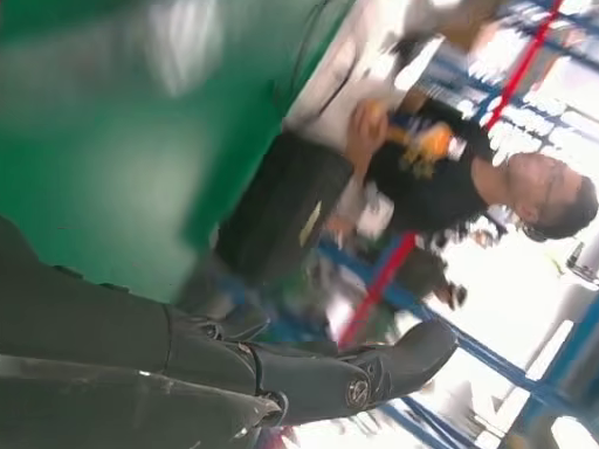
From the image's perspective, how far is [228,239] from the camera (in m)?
0.779

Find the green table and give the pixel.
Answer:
(125, 106)

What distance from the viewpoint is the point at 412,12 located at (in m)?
0.909

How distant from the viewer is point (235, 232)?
30.65 inches

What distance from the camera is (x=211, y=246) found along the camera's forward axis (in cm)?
75.9

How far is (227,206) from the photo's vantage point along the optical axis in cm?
74.2

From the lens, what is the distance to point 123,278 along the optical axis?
2.016 feet
